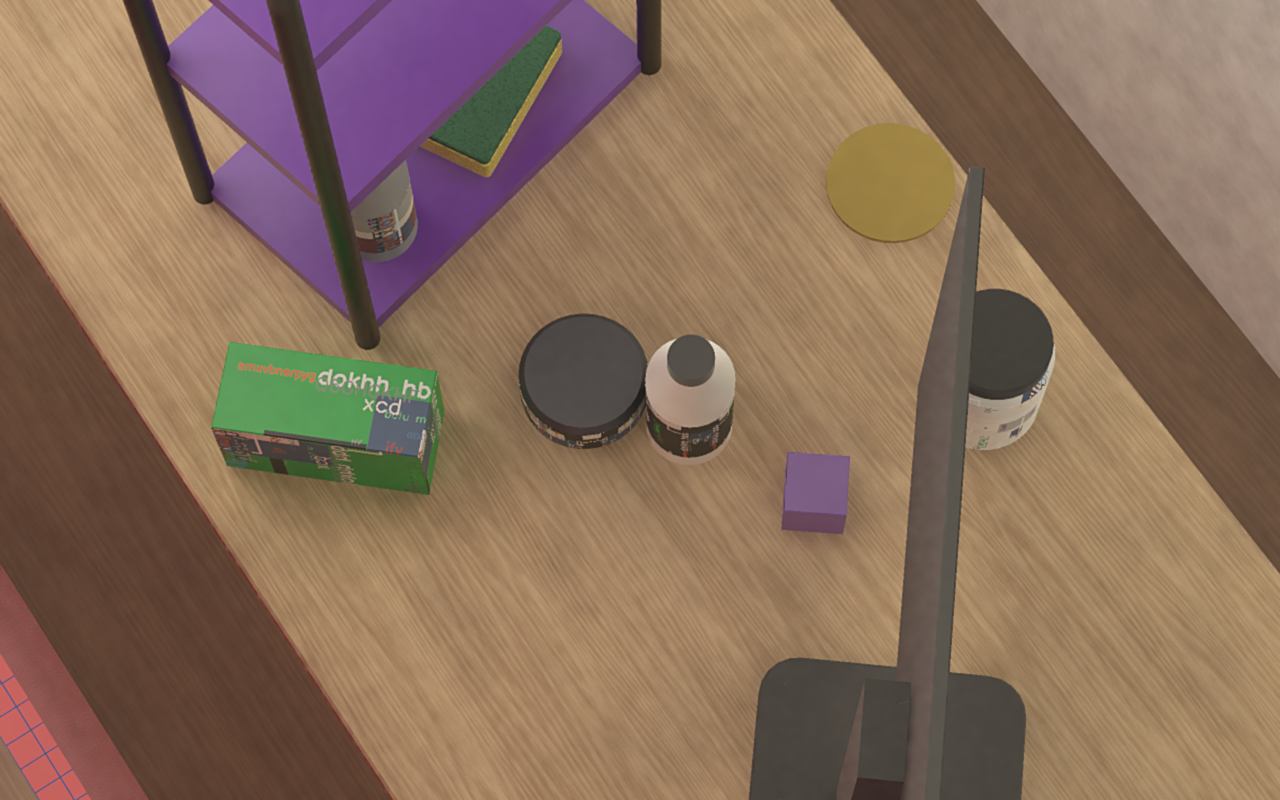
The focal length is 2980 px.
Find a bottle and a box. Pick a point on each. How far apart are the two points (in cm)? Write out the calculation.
Bottle: at (689, 400), depth ≈ 186.3 cm
Box: at (329, 418), depth ≈ 188.5 cm
Gap in the image plane ≈ 22.7 cm
Depth gap = 188.5 - 186.3 = 2.2 cm
Distance = √(gap in the image plane² + depth gap²) = √(22.7² + 2.2²) = 22.8 cm
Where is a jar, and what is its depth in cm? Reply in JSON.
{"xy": [1007, 368], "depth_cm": 186.3}
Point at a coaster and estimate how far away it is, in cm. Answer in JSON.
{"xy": [890, 183], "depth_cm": 201.8}
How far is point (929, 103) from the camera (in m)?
2.724
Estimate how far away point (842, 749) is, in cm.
187.8
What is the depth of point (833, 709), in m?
1.887
